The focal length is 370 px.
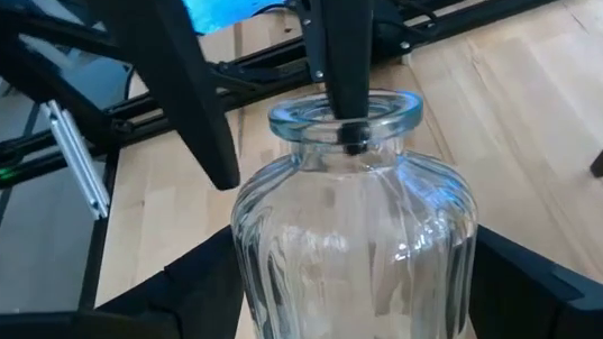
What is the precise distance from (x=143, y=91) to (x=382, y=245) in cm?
59.2

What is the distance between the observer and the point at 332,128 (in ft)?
0.255

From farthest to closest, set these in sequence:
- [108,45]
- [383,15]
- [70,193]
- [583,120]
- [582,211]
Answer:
[70,193], [383,15], [108,45], [583,120], [582,211]

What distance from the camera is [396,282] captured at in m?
0.073

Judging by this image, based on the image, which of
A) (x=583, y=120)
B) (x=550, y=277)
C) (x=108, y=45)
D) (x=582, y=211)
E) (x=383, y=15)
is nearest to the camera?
(x=550, y=277)

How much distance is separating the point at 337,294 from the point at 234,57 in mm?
531

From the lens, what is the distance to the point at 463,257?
0.276 ft

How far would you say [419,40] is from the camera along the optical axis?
0.443 metres

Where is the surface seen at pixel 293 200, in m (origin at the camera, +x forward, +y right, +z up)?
(0.078, -0.002, -0.007)

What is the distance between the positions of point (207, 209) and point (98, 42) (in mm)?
211

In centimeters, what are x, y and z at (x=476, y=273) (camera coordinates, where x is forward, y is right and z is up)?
(8.7, 4.3, -2.6)

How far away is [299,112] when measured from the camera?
0.087 metres

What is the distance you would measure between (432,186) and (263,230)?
0.038 meters

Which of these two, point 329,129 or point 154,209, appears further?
point 154,209

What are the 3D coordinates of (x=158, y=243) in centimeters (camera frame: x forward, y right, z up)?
(42.5, -16.5, -8.5)

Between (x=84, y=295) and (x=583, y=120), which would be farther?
(x=84, y=295)

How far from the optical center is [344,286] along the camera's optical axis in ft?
0.242

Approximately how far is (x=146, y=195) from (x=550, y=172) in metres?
0.450

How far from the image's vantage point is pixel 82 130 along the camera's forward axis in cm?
49.0

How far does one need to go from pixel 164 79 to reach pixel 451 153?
341mm

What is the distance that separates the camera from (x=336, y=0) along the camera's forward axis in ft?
0.236

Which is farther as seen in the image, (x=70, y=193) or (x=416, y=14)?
(x=70, y=193)

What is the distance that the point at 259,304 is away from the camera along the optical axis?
8.4cm
